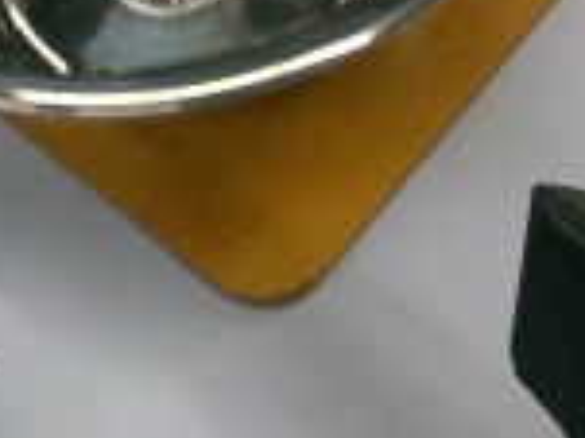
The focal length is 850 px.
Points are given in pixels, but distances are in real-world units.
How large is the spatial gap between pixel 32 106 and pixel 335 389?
71 millimetres

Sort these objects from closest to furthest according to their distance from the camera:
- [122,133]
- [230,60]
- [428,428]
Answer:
[230,60] < [428,428] < [122,133]

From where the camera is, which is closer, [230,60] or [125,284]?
[230,60]

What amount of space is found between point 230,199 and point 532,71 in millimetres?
66

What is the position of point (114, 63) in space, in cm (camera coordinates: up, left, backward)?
(3.3, 3.8, -17.5)

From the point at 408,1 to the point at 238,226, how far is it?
0.187ft

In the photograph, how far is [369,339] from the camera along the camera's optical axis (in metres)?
0.153

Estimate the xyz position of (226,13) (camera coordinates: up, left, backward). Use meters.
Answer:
(0.044, 0.014, -0.178)

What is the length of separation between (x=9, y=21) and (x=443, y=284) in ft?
0.340

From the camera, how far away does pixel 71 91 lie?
11.7 cm

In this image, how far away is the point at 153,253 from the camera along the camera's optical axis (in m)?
0.161

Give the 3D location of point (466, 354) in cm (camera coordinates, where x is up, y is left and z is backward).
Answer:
(-2.3, -2.9, -15.2)

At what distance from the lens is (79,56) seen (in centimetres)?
17.6

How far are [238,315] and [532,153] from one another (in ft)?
0.210

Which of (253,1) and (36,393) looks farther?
(253,1)

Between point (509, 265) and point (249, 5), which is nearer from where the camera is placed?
point (509, 265)

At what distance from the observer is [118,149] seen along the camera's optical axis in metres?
0.167

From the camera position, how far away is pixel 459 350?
15.2 cm

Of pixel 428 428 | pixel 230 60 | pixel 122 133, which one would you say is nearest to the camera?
pixel 230 60

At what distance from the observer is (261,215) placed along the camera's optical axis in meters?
0.160

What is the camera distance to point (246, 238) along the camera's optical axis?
159 millimetres

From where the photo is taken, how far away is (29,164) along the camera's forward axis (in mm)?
170
